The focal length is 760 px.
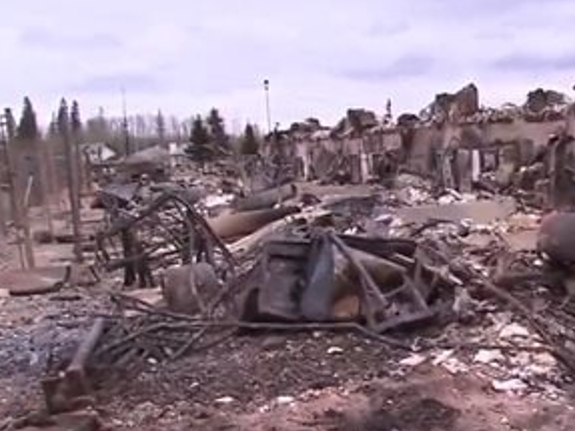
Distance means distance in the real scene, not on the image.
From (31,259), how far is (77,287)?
61.4 inches

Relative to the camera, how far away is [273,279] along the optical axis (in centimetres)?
615

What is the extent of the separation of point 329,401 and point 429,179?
726 inches

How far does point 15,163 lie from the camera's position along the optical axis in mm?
11072

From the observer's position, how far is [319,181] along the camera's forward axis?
31.6 m

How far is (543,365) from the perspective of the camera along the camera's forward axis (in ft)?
16.2

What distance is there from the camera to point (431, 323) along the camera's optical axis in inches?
229

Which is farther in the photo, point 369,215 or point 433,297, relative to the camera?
point 369,215

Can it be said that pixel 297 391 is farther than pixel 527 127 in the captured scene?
No

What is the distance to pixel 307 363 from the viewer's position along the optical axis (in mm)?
5145

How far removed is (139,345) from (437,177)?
17.7 meters

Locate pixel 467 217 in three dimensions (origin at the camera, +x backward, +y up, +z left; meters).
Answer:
(-13.01, -0.03, -3.15)

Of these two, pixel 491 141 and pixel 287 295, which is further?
pixel 491 141

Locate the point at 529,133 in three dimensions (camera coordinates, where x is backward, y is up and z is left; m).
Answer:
(-18.08, 2.00, -5.89)

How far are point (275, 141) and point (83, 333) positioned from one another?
38082mm

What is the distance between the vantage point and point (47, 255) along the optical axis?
11.8 m

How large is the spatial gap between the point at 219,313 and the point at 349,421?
2231mm

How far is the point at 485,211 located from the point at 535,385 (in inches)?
370

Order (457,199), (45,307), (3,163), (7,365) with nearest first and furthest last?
(7,365) → (45,307) → (3,163) → (457,199)

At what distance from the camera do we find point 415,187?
20697mm

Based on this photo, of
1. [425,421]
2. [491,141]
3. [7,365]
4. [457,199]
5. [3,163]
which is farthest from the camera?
[491,141]

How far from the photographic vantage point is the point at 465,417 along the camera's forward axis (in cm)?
414

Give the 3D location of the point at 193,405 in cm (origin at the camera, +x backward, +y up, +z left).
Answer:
(-452, -113, 55)
